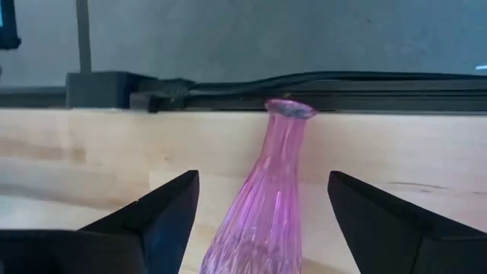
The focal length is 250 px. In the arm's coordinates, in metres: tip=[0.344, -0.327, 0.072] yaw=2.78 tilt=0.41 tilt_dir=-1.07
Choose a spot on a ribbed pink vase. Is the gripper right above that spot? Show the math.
Ribbed pink vase: pixel (256, 244)
Where the gripper would land: (287, 160)
Gap right in the image: about -0.014 m
Gap up in the image: about -0.047 m
Image right, in the arm's axes = (cos(yaw), sin(yaw)) = (cos(2.78), sin(2.78)) = (-0.935, 0.354)
Image up, in the arm's axes = (-sin(yaw), cos(yaw)) = (-0.354, -0.935)
Move = gap right * image right + gap up * image up = -0.014 * (-0.935, 0.354) + (-0.047) * (-0.354, -0.935) = (0.030, 0.039) m
Target = tip + move = (0.344, -0.327) + (0.030, 0.039) = (0.374, -0.288) m
Distance to move = sqrt(0.030^2 + 0.039^2) = 0.049 m
Lined up (within 0.02 m)? 0.049 >= 0.02, so no
